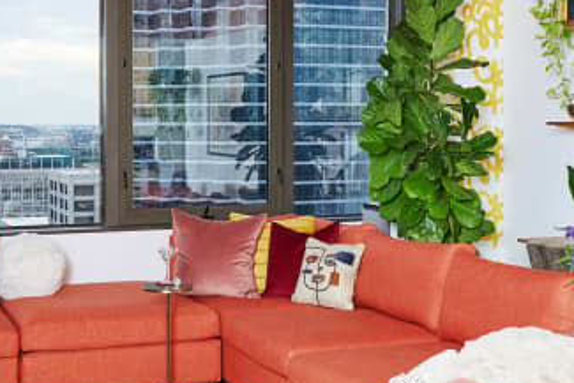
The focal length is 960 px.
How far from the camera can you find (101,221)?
5778mm

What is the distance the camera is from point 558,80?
569 cm

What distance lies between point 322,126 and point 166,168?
3.56ft

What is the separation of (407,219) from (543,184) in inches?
33.5

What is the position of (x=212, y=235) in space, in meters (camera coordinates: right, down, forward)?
(-0.40, 0.23, 5.12)

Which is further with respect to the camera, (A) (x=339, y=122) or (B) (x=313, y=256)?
(A) (x=339, y=122)

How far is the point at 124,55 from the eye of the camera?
5.75 meters

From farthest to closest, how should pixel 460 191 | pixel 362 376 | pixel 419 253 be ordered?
pixel 460 191, pixel 419 253, pixel 362 376

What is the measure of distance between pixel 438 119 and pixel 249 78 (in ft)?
4.07

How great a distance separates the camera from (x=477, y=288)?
403 centimetres

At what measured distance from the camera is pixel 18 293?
16.4ft

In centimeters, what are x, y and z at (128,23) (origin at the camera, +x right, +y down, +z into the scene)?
(-97, -102, 575)

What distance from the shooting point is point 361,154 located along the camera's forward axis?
644 cm

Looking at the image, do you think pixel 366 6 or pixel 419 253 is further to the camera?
pixel 366 6

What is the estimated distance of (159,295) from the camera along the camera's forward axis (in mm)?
5089

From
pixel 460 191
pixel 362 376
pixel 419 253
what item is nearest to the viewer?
pixel 362 376

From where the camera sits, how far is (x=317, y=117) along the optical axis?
628 centimetres

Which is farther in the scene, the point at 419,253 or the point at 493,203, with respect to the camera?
the point at 493,203

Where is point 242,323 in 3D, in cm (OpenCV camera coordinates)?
(-21, 62, 461)

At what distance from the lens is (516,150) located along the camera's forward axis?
6033mm

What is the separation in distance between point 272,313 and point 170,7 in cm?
218

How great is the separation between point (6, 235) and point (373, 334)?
7.67ft

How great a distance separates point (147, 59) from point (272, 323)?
2.10 meters
